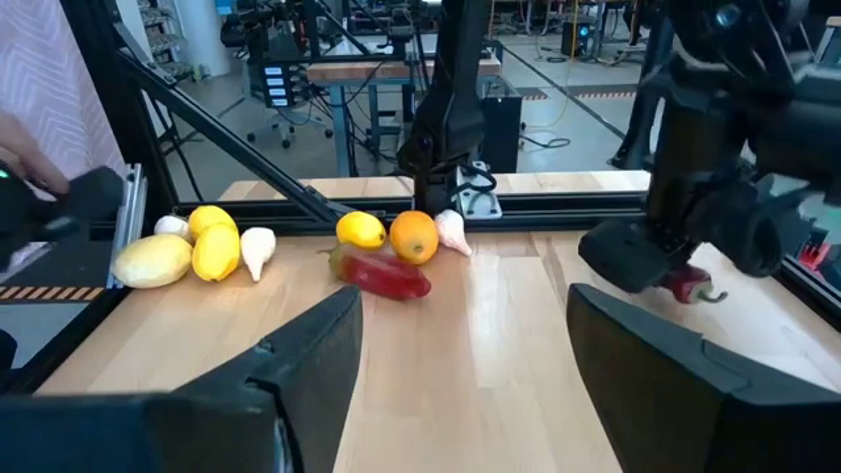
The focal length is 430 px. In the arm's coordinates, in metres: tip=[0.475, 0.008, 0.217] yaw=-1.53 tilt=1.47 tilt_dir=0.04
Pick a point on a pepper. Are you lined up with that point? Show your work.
Pepper: pixel (690, 285)
Going straight down, the gripper lands: below the image
Error right in the image ≈ 0.254 m
Error up in the image ≈ 0.260 m
Image right, in the arm's axes = (cos(yaw), sin(yaw)) = (cos(-1.53), sin(-1.53)) = (0.041, -0.999)
Image up, in the arm's axes = (-sin(yaw), cos(yaw)) = (0.999, 0.041)
Move = error right · image right + error up · image up = 0.254 · (0.041, -0.999) + 0.260 · (0.999, 0.041) = (0.270, -0.243) m
Goal = tip + move = (0.475, 0.008) + (0.270, -0.243) = (0.745, -0.235) m
Distance to move = √(0.270² + (-0.243)²) = 0.363 m
Lined up (within 0.02 m)? 0.363 ≥ 0.02, so no
